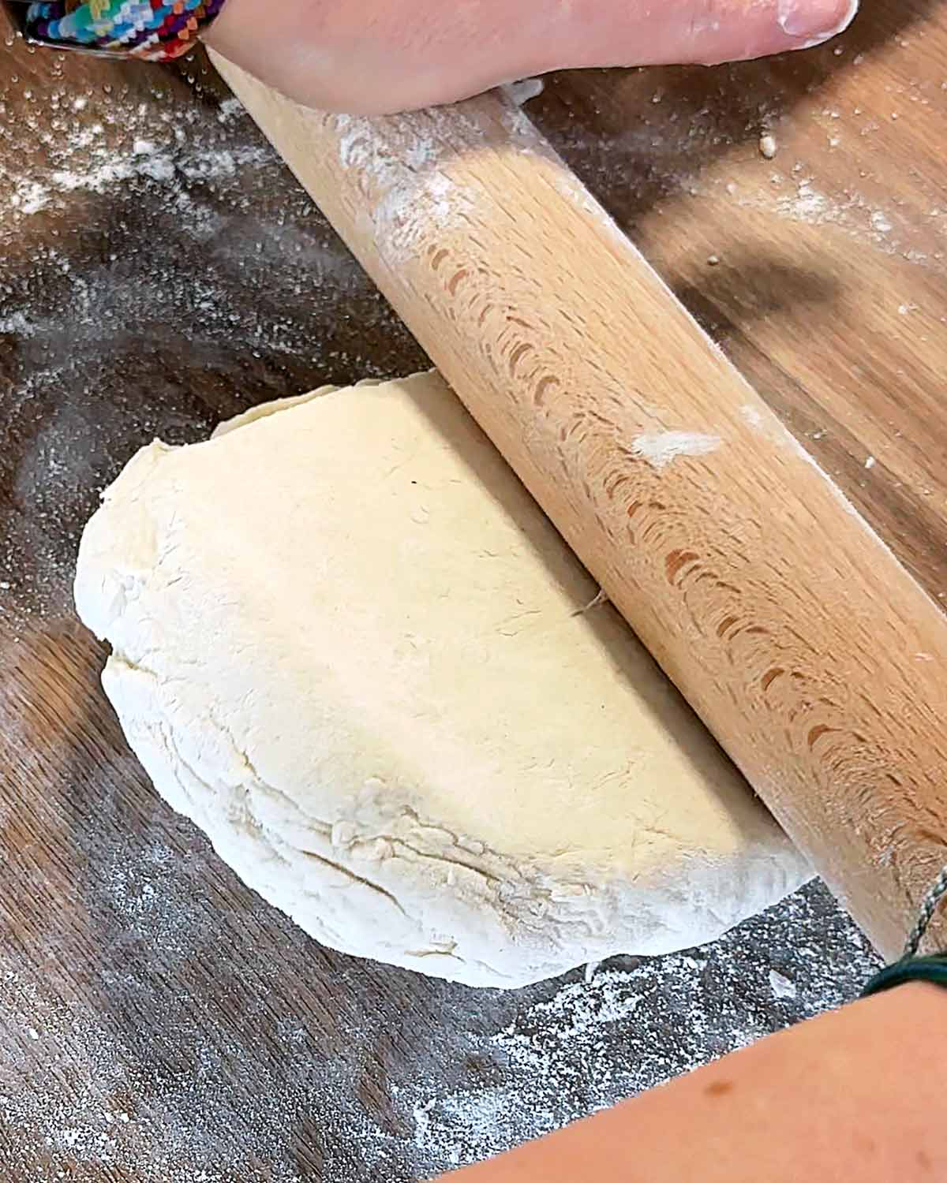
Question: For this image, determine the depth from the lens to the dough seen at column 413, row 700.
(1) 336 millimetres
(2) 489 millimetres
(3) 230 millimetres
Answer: (2) 489 millimetres

